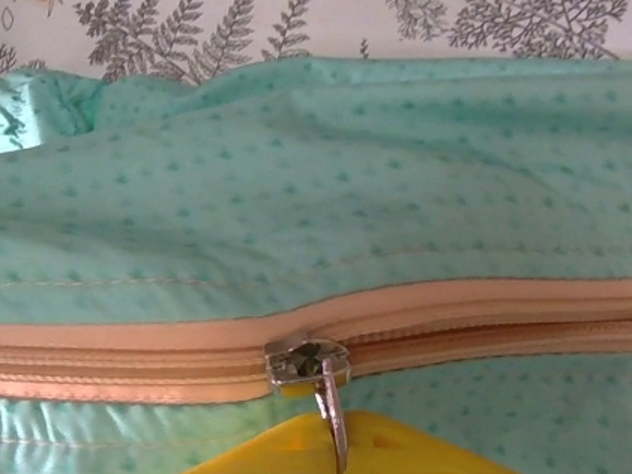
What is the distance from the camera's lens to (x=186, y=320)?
0.086 meters

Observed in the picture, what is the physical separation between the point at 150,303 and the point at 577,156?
101mm

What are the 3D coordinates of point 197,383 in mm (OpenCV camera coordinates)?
(-18, 22, 89)

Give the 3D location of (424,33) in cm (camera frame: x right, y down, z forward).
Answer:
(3.6, -6.8, 19.4)

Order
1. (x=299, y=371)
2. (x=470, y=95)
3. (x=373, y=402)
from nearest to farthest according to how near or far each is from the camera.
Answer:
(x=299, y=371)
(x=373, y=402)
(x=470, y=95)

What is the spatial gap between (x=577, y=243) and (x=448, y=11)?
10.5 centimetres

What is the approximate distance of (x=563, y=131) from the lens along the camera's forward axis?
13.7cm

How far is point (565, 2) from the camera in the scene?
0.613 ft

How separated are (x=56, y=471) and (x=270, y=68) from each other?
0.448 ft

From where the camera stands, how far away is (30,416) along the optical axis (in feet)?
0.300

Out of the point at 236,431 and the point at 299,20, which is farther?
the point at 299,20

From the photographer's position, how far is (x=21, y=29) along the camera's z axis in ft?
0.730

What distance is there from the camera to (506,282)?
115mm

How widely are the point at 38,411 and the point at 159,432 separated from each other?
0.062 ft

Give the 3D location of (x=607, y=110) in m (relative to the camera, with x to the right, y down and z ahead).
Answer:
(0.072, -0.031, 0.141)

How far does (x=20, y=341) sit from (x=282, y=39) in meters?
0.146

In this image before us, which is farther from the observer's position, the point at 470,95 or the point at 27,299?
the point at 470,95

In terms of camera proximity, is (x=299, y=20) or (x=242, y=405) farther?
(x=299, y=20)

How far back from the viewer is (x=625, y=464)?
0.128 metres

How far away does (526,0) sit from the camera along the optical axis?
18.9cm

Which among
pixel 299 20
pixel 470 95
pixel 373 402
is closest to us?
pixel 373 402

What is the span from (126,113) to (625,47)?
0.524 ft

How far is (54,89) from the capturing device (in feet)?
0.604
